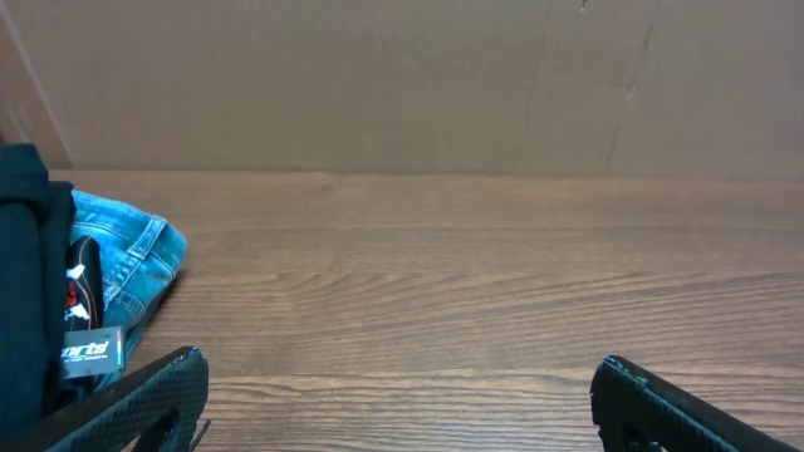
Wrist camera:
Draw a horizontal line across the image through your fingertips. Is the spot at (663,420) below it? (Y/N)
Y
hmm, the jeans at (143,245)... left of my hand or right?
left
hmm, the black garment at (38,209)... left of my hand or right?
left
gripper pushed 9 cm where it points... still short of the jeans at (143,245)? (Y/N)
Y
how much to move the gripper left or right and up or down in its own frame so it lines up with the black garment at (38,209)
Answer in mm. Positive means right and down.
[-229, 29]
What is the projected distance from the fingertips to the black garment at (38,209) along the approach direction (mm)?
161
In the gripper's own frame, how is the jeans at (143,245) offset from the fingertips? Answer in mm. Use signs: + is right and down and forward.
[-209, 85, 215]
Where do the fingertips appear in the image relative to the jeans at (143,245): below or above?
below
